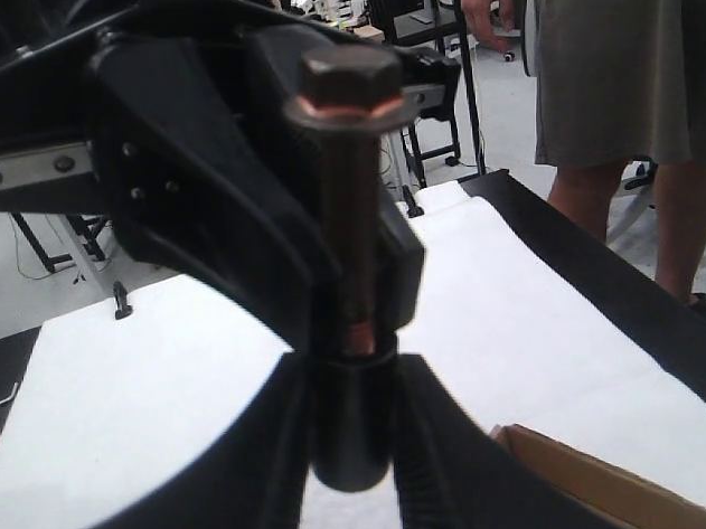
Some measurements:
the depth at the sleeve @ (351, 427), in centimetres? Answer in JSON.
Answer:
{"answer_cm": 10.8}
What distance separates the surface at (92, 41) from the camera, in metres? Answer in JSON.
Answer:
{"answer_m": 0.124}
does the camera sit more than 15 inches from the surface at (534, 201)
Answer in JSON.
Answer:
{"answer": true}
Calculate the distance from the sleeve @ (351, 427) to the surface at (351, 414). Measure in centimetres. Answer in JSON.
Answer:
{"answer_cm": 0.4}
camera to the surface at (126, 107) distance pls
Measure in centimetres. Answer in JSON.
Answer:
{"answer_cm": 11.2}
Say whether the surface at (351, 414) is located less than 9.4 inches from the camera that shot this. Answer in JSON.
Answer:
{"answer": true}
